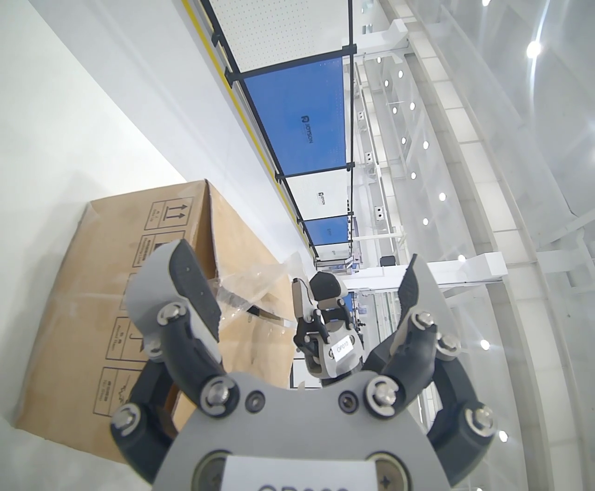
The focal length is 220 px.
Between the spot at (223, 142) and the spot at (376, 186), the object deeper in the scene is the spot at (376, 186).
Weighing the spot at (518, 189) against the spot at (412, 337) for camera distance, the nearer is the spot at (412, 337).
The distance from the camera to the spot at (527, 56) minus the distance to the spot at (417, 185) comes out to -10.6 feet.
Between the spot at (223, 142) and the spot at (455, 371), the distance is 6.9 feet.
